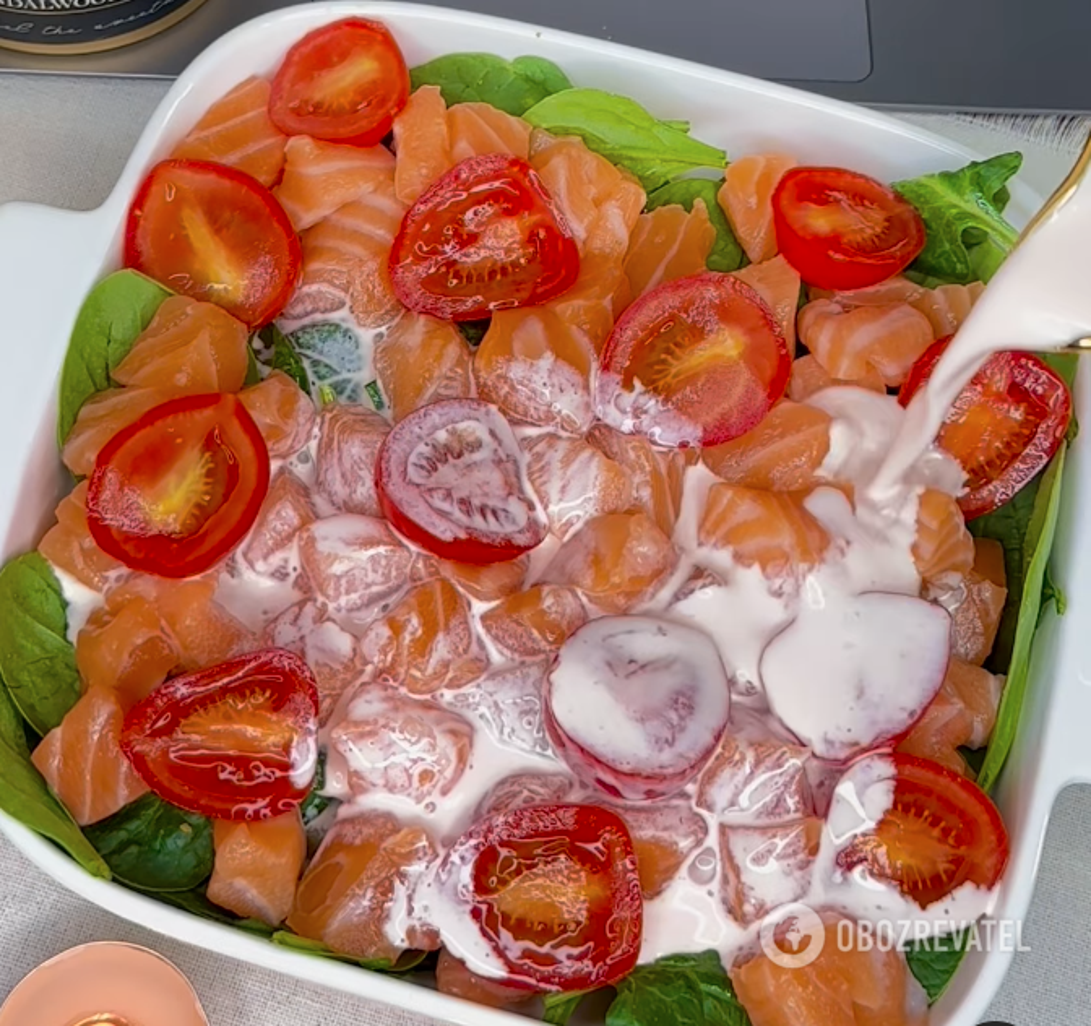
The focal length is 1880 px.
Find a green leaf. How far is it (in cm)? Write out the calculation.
Position in the image: (1026, 614)
Edges: (987, 789), (1062, 442)
Apparent span = sqrt((1062 - 987)^2 + (789 - 442)^2) = 355 px
True span: about 6.8 cm
Distance = focal length * true span / apparent span = 1880 * 6.8 / 355 = 36.0 cm
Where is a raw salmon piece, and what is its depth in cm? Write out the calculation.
Position in the image: (364, 888)
Edges: (333, 948), (398, 822)
Apparent span = sqrt((398 - 333)^2 + (948 - 822)^2) = 142 px
True span: about 2.6 cm
Distance = focal length * true span / apparent span = 1880 * 2.6 / 142 = 34.4 cm
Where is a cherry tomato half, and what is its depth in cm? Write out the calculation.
Position in the image: (554, 895)
Edges: (489, 819), (622, 976)
Apparent span = sqrt((622 - 489)^2 + (976 - 819)^2) = 206 px
True span: about 3.7 cm
Distance = focal length * true span / apparent span = 1880 * 3.7 / 206 = 33.8 cm
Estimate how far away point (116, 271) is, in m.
0.377
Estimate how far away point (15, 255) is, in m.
0.368
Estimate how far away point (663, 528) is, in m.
0.379
